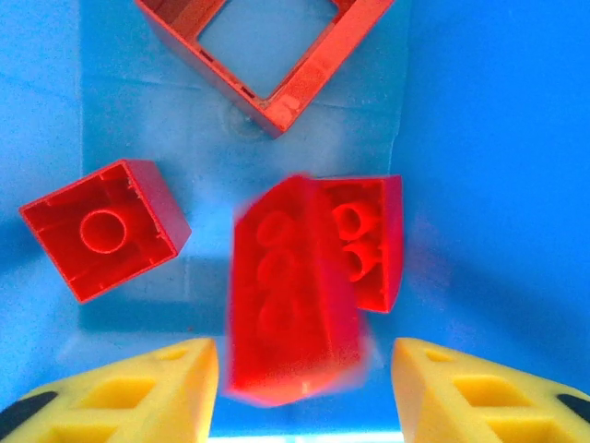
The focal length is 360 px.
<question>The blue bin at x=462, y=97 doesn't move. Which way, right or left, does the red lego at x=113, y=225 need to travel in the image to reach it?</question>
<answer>Right</answer>
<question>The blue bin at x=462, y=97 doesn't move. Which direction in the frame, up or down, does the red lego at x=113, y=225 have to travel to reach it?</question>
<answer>Up</answer>
